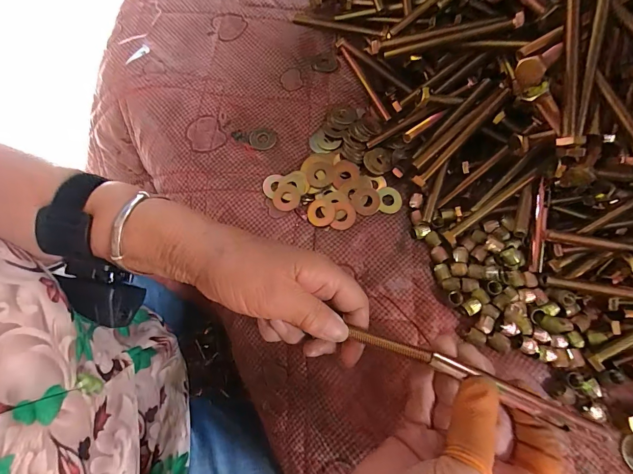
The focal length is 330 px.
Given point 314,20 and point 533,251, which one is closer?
point 533,251

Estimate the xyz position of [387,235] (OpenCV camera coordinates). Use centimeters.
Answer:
(6.0, -0.2, 28.1)

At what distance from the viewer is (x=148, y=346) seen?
0.965ft

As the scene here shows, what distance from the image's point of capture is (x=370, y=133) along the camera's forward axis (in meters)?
0.31

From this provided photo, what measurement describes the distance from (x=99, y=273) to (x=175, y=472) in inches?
7.98

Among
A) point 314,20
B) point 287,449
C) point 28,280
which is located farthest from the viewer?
point 314,20

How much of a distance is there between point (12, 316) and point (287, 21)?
35.3cm

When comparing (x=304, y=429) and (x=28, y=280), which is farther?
(x=304, y=429)

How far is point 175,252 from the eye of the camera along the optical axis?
0.21 meters

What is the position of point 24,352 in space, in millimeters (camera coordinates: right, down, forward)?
(-157, 62, 179)

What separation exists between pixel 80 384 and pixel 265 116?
0.833ft

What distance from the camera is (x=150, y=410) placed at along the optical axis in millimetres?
275

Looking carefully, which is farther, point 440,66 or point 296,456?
point 440,66

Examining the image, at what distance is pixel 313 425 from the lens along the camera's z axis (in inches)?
9.98

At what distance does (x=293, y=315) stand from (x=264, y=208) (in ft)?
0.39

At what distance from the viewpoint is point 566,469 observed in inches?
8.92

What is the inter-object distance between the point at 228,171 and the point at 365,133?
0.13 m

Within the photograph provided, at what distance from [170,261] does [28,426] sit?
0.10 metres

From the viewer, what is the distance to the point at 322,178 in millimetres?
293

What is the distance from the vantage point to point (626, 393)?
0.24 m

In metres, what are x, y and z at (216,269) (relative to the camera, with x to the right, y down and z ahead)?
(-0.059, 0.019, 0.196)

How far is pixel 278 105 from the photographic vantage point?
325mm

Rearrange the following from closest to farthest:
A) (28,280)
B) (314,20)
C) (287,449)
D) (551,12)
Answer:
(28,280) < (551,12) < (287,449) < (314,20)
